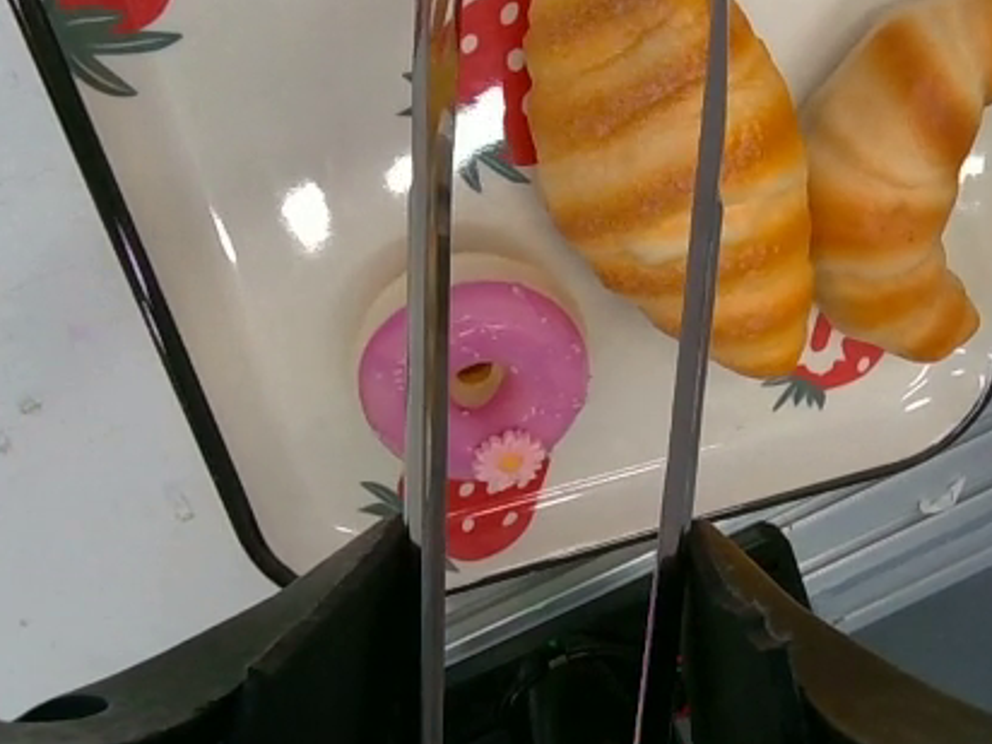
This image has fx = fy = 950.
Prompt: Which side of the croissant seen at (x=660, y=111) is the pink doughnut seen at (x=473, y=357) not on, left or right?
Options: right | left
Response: right

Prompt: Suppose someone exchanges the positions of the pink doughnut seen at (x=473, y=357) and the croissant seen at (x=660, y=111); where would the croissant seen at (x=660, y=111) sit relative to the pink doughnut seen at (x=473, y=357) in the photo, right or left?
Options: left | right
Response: left

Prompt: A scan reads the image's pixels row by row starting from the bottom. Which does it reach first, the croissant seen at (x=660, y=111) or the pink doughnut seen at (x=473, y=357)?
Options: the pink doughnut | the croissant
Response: the pink doughnut

